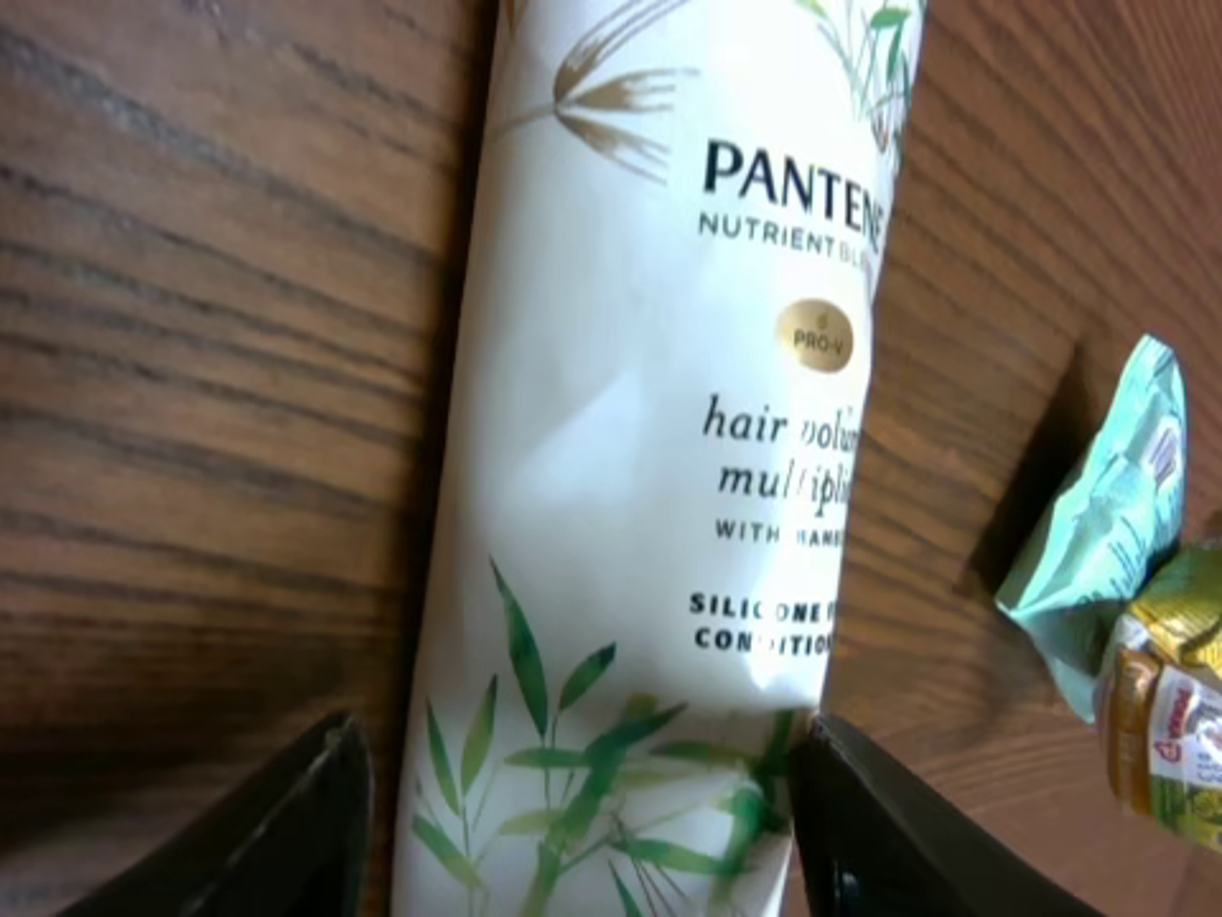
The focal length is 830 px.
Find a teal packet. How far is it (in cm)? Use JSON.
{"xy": [1103, 538], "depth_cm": 22.5}
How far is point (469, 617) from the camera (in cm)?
9.8
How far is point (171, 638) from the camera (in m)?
0.093
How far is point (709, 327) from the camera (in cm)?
8.9
